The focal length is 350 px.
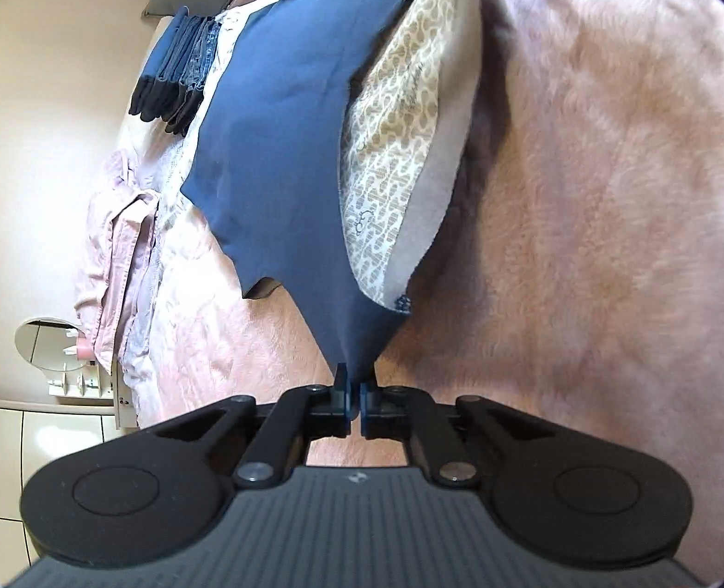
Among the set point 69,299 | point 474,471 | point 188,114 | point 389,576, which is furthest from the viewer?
point 69,299

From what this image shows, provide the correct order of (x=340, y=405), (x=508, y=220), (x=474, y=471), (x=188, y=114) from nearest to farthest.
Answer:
(x=474, y=471)
(x=340, y=405)
(x=508, y=220)
(x=188, y=114)

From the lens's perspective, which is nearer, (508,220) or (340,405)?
(340,405)

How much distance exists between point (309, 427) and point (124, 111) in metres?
1.609

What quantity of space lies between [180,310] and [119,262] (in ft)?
1.830

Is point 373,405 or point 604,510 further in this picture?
point 373,405

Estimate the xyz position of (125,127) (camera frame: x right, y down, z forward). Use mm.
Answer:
(-973, -688, 1051)

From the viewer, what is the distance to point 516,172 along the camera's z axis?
15.0 centimetres

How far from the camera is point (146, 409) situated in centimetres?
89.5

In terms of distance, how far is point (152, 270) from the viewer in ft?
2.995

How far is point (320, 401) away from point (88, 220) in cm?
135.2

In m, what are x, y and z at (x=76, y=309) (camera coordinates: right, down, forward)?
(-1.210, 0.064, 1.084)

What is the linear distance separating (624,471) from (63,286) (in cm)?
200.7

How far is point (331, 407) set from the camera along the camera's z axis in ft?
0.322

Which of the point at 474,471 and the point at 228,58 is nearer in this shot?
the point at 474,471

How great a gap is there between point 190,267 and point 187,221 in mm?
129

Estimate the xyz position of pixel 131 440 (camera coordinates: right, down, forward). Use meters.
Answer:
(-0.054, 0.035, 0.063)

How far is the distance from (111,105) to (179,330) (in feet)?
3.934

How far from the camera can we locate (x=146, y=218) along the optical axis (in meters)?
0.877

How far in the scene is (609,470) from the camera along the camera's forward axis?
5.2 cm

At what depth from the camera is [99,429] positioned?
1594mm

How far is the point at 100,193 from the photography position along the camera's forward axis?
0.900 metres

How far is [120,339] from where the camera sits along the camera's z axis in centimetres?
107.0
